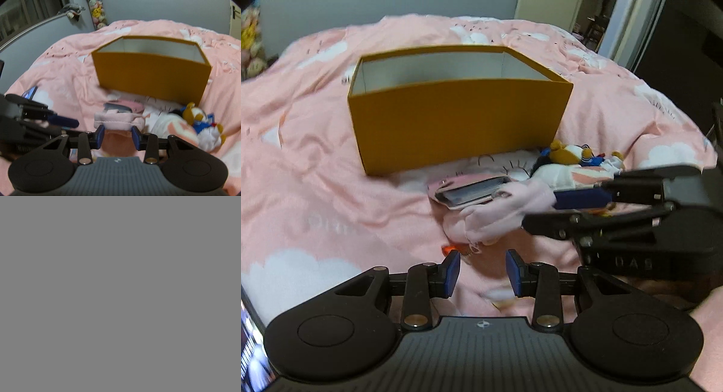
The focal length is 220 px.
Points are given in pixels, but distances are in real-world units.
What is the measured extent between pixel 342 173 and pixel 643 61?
2.288 meters

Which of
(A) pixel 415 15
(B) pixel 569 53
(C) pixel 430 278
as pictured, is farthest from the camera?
(B) pixel 569 53

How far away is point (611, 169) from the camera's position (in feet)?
0.836

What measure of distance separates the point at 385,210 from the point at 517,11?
226.7 cm

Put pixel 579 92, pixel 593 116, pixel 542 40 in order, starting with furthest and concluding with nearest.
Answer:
pixel 542 40 → pixel 579 92 → pixel 593 116

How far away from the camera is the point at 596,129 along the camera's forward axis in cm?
32.2

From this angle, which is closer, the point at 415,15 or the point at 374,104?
the point at 374,104

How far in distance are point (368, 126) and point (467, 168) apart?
0.494ft

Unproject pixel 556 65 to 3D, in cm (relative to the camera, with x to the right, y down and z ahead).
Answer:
(24.2, -45.4, 62.4)

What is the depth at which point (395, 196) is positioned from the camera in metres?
0.252

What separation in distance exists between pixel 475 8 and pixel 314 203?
215.4 cm

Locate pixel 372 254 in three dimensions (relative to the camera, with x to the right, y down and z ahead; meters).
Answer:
(-0.093, 0.044, 0.170)

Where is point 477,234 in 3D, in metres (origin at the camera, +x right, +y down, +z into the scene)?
(-0.005, 0.028, 0.190)

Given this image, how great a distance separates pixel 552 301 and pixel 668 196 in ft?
0.414

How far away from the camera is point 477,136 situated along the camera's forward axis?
0.288 meters

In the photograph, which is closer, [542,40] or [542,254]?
[542,254]

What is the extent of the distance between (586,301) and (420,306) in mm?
61

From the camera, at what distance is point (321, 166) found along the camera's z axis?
0.255m

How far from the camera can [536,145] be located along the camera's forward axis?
13.61 inches

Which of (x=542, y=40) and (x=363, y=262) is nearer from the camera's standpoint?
(x=363, y=262)

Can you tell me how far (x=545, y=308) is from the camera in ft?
0.220

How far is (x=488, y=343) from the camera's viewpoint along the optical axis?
5.2 cm

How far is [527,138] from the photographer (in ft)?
1.069
